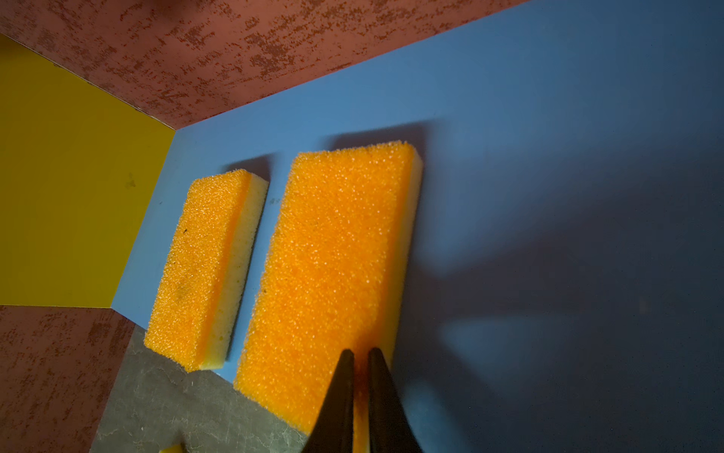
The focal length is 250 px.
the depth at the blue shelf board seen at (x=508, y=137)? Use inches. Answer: 4.3
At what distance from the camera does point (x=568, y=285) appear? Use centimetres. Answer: 8.5
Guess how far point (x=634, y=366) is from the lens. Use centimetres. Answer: 7.2
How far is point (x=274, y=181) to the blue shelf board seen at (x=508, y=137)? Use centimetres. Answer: 14.5
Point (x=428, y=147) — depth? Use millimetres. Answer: 128
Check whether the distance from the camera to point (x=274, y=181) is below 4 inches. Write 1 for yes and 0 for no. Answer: 0
